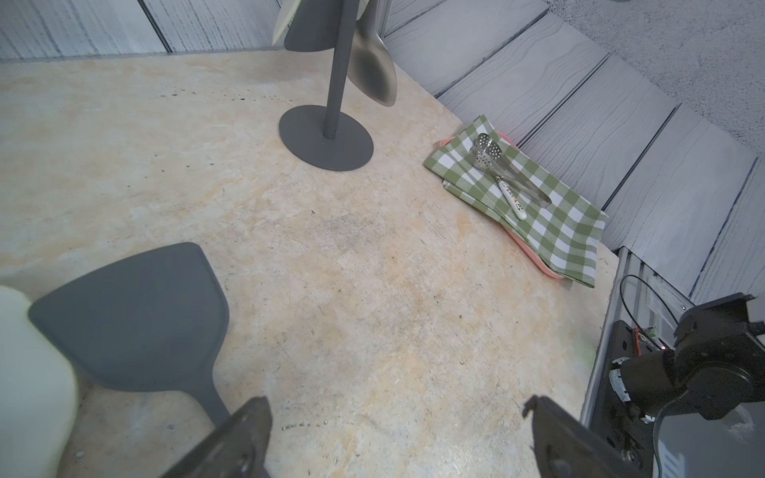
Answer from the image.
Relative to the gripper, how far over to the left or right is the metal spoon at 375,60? left: 1.9 centimetres
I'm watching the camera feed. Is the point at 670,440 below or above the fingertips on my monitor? below
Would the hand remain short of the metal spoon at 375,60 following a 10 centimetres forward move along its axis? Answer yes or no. yes
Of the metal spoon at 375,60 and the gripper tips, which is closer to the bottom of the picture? the gripper tips
